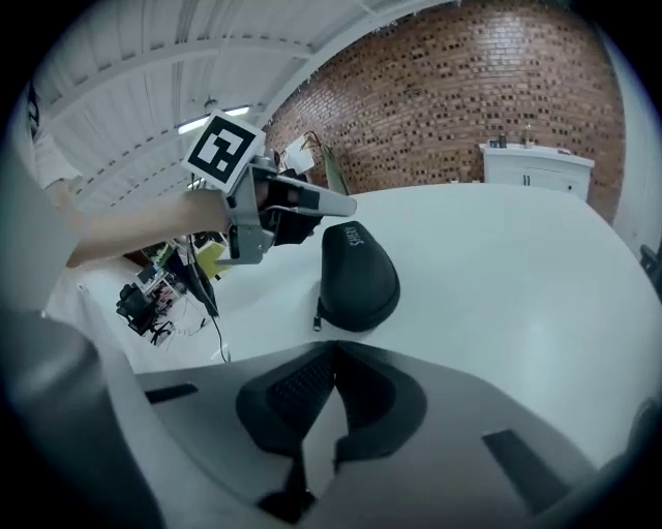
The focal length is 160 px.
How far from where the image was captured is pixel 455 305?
124mm

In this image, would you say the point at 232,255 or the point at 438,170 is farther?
the point at 438,170

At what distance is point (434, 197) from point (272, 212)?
1.220 feet

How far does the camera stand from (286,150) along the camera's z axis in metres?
2.18

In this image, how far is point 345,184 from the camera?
82.72 inches

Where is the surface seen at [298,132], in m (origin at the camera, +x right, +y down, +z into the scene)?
(-0.621, -2.360, 2.284)

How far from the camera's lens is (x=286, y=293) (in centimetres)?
24.8

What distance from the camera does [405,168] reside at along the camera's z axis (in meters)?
1.70

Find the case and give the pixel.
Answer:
[358,266]

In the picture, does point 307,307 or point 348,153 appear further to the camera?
point 348,153

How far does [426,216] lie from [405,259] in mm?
141

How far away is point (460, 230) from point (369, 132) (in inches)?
87.75

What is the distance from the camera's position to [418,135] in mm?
1350

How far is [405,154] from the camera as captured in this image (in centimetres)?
158.6

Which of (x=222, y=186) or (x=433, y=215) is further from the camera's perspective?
(x=433, y=215)

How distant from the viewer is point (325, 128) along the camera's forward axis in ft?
6.45

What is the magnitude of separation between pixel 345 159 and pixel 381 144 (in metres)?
0.63

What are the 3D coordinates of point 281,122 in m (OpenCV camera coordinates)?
(-0.979, -2.717, 2.303)
